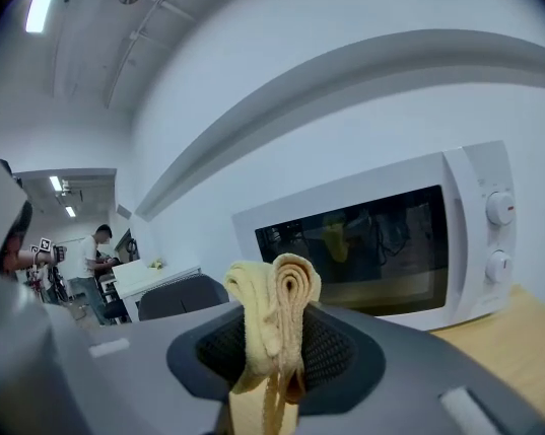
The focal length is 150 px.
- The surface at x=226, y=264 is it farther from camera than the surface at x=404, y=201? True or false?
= True
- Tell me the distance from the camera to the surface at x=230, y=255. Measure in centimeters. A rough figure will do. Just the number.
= 90
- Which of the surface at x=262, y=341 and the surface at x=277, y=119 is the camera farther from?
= surface at x=277, y=119
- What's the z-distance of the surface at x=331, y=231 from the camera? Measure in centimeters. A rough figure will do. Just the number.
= 19
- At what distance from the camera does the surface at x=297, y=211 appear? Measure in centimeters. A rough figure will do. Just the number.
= 21
